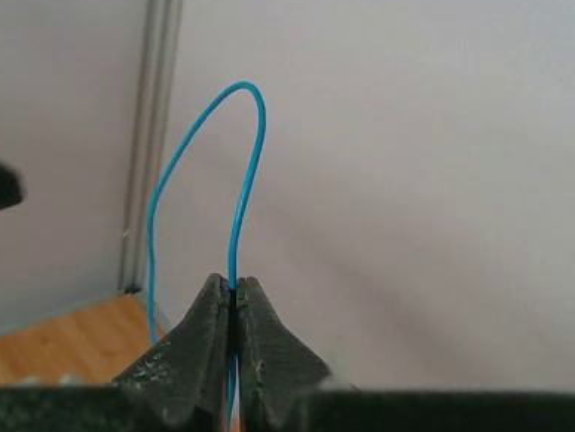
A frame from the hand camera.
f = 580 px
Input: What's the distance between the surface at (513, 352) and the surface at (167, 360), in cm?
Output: I get 43.3 cm.
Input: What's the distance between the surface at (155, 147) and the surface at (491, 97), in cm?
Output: I get 49.0 cm.
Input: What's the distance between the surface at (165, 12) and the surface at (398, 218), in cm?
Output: I get 39.7 cm.
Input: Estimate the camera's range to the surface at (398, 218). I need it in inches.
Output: 20.6 in, roughly.
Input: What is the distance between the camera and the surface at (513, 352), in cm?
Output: Its depth is about 46.7 cm.
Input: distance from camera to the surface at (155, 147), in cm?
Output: It's 79.7 cm away.
